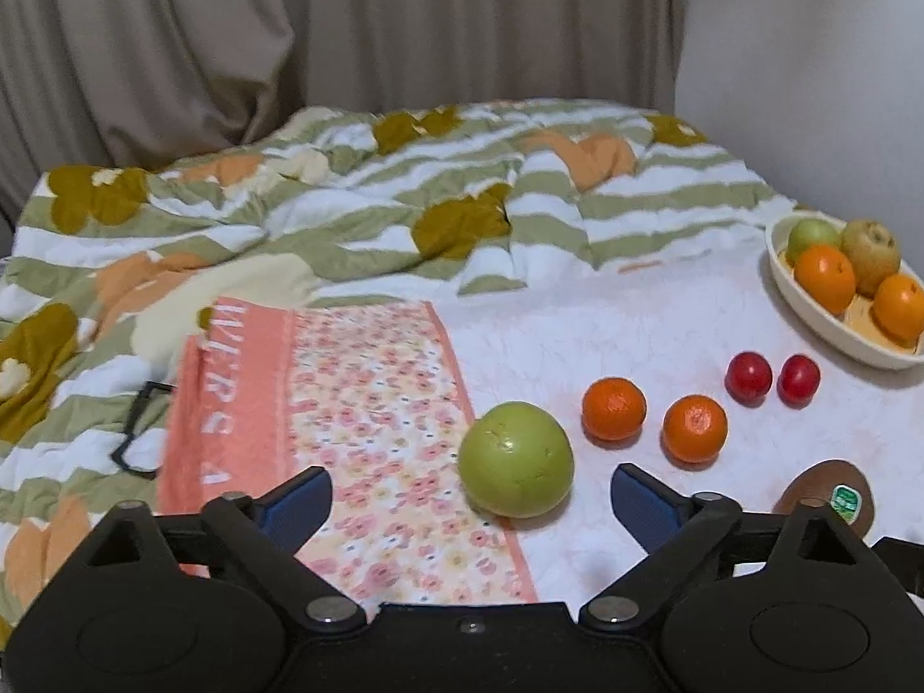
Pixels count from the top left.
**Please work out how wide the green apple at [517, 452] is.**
roughly 0.053m

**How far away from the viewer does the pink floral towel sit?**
roughly 0.288m

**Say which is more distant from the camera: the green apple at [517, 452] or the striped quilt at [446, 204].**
the striped quilt

